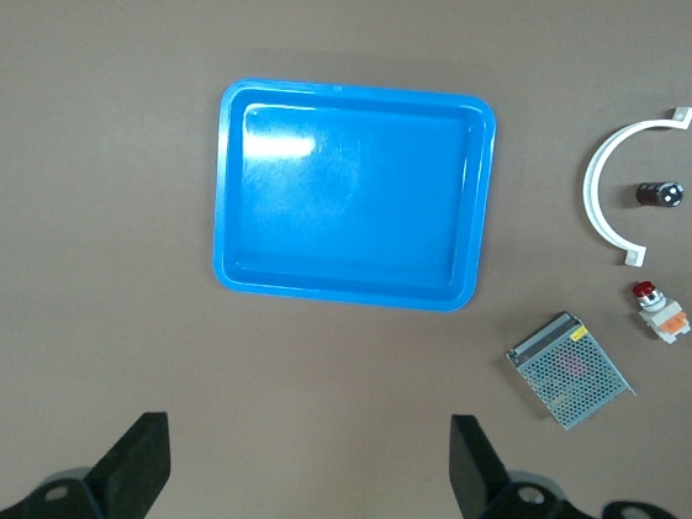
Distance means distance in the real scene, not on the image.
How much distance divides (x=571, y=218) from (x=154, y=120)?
0.551m

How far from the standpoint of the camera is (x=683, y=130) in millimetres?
595

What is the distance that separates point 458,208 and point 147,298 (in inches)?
17.06

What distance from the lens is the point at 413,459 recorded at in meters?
0.674

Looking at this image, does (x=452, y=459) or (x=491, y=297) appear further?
(x=491, y=297)

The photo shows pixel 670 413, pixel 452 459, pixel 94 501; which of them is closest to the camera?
pixel 94 501

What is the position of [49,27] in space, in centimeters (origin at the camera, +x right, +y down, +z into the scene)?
(-37.5, -29.4, 59.5)

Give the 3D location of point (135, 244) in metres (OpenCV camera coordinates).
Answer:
(-0.284, -0.020, 0.636)

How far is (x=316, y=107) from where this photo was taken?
601mm

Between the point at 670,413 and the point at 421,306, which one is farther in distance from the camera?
the point at 670,413

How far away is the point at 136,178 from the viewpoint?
62.3 centimetres

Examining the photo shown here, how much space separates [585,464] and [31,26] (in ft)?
3.084

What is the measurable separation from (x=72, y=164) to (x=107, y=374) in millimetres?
292

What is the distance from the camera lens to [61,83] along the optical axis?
0.606 meters

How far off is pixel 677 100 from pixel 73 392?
2.922 ft

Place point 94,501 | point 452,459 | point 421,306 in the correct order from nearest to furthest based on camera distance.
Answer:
point 94,501 → point 452,459 → point 421,306

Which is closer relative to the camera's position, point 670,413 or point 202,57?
point 202,57

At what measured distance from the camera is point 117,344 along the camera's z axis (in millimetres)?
659

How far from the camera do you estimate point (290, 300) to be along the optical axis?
0.643m

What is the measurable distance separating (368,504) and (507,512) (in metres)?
0.662

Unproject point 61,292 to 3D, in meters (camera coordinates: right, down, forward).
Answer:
(-0.393, 0.046, 0.650)

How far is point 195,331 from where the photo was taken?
653mm

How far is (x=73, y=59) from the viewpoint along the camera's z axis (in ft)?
1.971
